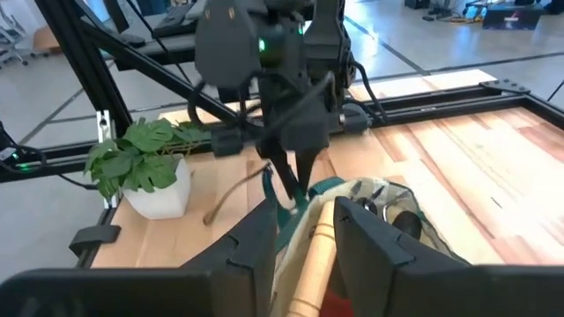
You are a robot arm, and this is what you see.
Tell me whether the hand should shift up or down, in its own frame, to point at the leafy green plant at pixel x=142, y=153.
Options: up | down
down
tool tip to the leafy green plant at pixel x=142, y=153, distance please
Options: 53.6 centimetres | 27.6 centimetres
27.6 centimetres
